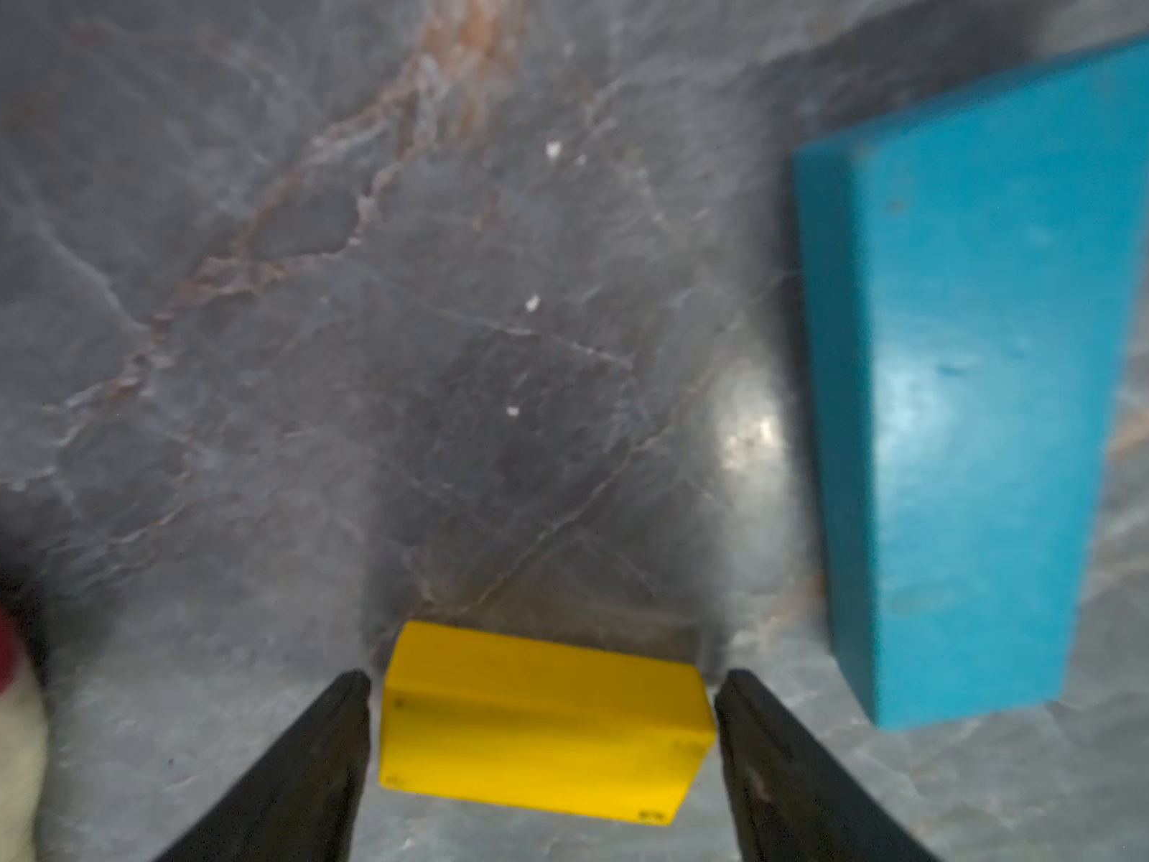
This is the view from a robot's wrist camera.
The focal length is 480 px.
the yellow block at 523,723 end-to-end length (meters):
0.058
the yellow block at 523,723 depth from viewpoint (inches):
3.3
